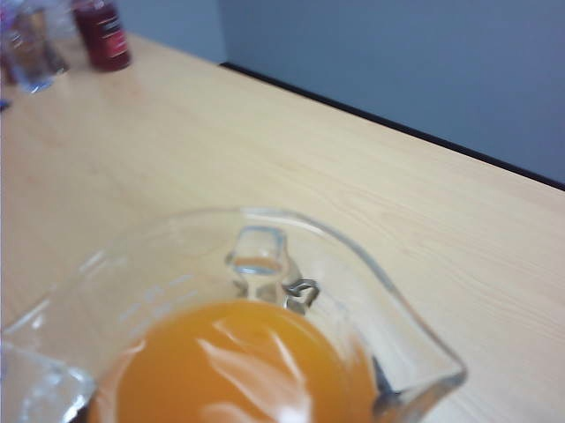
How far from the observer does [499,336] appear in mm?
388

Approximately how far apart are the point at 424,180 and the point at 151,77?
597 mm

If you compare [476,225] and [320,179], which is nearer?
[476,225]

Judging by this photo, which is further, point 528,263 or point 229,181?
point 229,181

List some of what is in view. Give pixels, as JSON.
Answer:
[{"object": "orange juice", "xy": [230, 365]}]

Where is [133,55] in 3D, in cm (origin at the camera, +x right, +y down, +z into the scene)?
(-35.8, -36.1, 93.8)

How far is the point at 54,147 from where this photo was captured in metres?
0.655

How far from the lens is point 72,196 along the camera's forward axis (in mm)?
562

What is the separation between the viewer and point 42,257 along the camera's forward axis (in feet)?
1.568

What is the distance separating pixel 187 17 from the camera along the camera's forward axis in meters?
2.157

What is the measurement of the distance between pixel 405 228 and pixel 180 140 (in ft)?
1.270

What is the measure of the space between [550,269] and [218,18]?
7.682 feet

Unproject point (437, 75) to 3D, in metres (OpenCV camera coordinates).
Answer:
(0.616, -0.556, 1.659)

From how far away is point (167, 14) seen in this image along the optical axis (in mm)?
2048

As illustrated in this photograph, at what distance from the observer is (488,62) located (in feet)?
4.921

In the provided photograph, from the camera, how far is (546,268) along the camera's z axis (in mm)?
447

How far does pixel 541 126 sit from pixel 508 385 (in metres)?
1.481

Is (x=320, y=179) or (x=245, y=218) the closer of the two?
(x=245, y=218)
